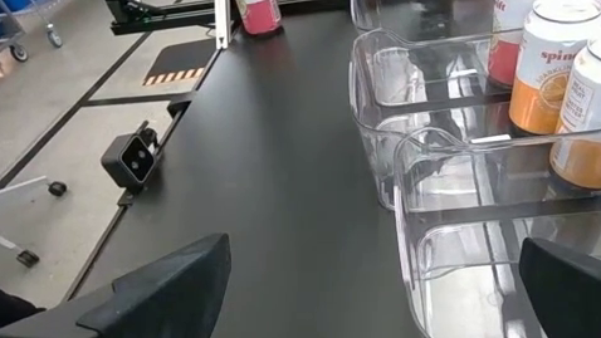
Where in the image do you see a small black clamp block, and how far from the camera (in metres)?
(128, 157), 0.467 metres

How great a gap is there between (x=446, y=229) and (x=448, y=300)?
6.8cm

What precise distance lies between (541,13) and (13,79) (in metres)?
3.59

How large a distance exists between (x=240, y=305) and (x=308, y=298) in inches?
2.25

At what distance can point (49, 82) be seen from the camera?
2924 millimetres

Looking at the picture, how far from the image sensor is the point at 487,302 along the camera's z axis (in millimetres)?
290

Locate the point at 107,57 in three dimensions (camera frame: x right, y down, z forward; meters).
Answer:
(-1.353, -0.789, 3.026)

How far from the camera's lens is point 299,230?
0.39 metres

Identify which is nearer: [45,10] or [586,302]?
[586,302]

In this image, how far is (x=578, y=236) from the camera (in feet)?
1.01

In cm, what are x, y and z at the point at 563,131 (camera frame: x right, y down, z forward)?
(21.9, -3.2, 32.0)

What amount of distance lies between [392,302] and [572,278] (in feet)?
0.80

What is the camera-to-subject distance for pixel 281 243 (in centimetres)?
38.0

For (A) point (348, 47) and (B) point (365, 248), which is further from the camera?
(A) point (348, 47)

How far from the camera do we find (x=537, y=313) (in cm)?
9.3

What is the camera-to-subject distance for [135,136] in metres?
0.48

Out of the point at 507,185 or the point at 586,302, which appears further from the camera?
the point at 507,185

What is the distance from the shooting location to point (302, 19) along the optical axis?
74.5 centimetres
